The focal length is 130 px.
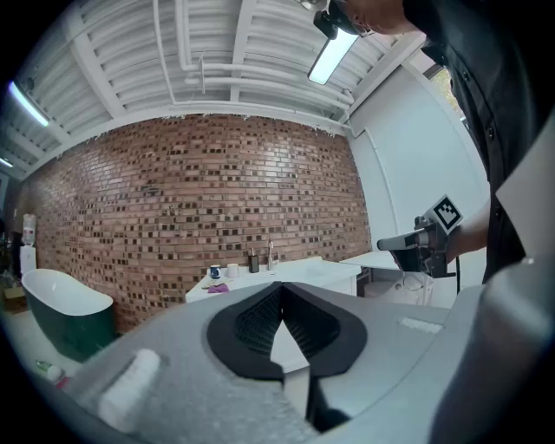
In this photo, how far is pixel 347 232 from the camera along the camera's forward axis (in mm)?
1378

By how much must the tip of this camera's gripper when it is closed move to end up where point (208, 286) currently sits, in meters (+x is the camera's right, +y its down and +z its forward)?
(-0.397, 0.325, 0.524)

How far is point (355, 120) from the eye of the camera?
1.482 meters

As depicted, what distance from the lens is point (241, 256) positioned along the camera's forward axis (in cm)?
103.6

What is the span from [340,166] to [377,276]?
1.404 metres

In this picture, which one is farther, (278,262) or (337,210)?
(337,210)

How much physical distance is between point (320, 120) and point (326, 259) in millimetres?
1855

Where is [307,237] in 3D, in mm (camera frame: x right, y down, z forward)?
(275, 175, 1230)

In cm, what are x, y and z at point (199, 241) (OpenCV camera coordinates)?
(-64.2, 18.4, 96.0)

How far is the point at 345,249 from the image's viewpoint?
1.336m

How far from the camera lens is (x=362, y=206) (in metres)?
1.519

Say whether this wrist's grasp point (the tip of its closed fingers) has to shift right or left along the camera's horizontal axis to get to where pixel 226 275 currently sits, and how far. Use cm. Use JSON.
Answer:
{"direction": "left", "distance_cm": 39.6}

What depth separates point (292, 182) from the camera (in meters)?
1.284

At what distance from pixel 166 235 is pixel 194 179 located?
1.767ft

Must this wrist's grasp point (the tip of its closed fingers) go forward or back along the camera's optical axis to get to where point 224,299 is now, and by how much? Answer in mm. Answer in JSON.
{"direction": "back", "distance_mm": 36}

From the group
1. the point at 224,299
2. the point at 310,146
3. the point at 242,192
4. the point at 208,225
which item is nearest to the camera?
the point at 224,299

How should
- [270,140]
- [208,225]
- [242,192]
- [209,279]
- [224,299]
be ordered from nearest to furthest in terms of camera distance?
[224,299] < [209,279] < [208,225] < [242,192] < [270,140]

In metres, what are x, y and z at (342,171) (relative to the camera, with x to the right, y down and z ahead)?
(0.805, -0.605, 1.521)

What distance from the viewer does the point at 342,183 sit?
148.1 cm

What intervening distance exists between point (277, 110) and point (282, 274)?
174.4cm

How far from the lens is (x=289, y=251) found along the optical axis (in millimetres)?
1157

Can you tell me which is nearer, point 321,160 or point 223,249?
point 223,249

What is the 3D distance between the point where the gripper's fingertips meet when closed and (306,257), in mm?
1155

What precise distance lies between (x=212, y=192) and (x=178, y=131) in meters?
0.848

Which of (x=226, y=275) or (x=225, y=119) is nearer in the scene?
(x=226, y=275)

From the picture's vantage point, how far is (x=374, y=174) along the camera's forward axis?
1.381 metres

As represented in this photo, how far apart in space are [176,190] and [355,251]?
1.941 metres
